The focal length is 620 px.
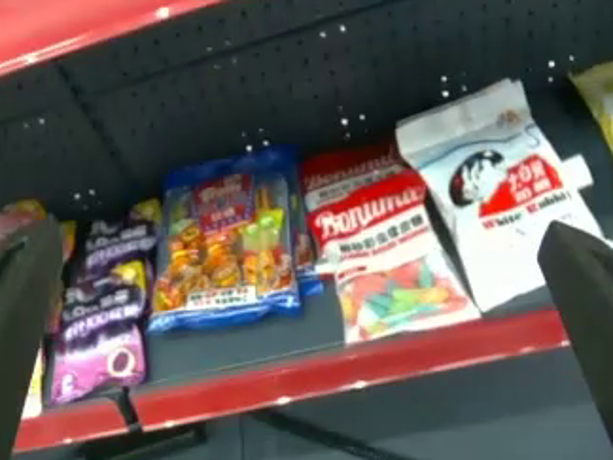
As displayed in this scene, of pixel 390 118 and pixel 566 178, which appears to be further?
pixel 390 118

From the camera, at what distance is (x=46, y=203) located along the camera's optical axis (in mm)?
798

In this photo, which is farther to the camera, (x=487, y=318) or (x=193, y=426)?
(x=193, y=426)

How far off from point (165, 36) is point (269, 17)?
112mm

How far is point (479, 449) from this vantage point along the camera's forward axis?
0.882 m

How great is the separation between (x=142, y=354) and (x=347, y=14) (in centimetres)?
41.5

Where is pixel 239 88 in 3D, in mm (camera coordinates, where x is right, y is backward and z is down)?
(-77, -720, -159)

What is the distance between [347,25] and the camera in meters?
0.687

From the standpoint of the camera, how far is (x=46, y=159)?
0.756 metres

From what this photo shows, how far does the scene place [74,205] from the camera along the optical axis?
0.803 m

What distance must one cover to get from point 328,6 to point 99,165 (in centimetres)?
33.1

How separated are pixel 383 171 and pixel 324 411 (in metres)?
0.442

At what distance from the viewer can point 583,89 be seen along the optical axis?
2.377 ft

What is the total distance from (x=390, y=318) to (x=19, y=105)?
477 millimetres

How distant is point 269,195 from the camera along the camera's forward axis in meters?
0.708

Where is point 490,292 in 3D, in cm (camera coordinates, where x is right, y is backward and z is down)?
(16.9, -59.0, 5.9)

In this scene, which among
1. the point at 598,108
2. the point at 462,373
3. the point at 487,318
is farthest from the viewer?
the point at 462,373

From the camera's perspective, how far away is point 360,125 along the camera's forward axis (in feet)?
2.526

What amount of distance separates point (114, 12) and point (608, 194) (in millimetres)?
513

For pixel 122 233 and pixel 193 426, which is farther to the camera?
pixel 193 426

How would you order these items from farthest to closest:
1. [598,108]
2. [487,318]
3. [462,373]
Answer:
[462,373], [598,108], [487,318]

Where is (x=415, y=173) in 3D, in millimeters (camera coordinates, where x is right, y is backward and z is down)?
(111, -663, -57)

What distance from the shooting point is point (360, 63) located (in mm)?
718
